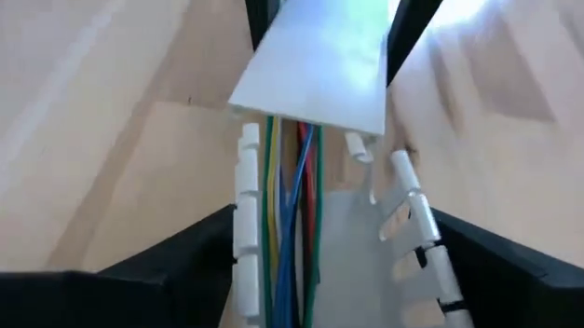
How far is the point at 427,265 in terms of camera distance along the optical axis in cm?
9.3

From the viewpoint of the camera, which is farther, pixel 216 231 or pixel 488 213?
pixel 488 213

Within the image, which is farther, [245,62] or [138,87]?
[245,62]

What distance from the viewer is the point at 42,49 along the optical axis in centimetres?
16.3

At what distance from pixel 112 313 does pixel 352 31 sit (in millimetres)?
122

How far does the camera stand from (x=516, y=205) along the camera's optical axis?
14.6 centimetres

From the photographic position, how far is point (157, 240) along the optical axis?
0.384ft

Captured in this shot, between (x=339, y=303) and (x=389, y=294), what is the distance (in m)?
0.02

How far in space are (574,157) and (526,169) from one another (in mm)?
37

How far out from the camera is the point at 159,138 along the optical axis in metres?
0.14

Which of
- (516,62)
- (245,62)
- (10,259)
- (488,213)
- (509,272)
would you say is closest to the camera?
(509,272)

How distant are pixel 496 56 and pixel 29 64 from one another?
0.29 m

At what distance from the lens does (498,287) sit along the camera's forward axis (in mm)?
66

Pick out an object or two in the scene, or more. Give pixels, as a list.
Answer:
- slotted white duct [401,229]

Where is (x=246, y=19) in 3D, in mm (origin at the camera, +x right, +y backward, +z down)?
(-31, -203, -97)

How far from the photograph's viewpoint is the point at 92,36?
174 mm

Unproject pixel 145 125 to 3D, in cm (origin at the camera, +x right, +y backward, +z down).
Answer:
(-7.0, -14.5, -1.9)

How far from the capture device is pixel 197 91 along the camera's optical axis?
0.528 feet
